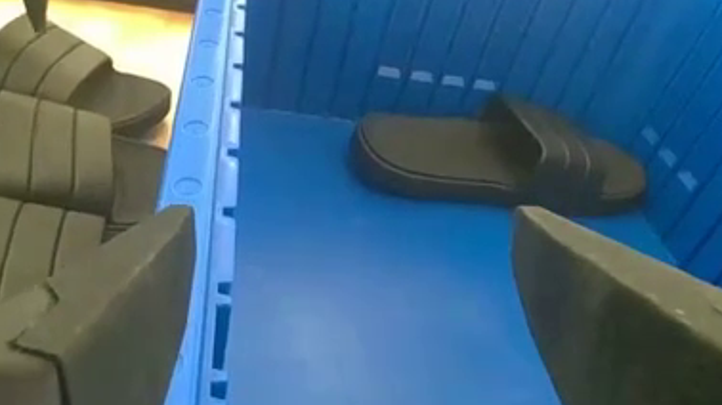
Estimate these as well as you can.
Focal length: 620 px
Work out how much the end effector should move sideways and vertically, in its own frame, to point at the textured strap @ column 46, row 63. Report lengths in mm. left 208 mm, then down 57 mm
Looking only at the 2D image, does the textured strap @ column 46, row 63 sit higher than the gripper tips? yes
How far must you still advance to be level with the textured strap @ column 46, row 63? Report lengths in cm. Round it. 39 cm
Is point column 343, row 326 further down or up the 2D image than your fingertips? down
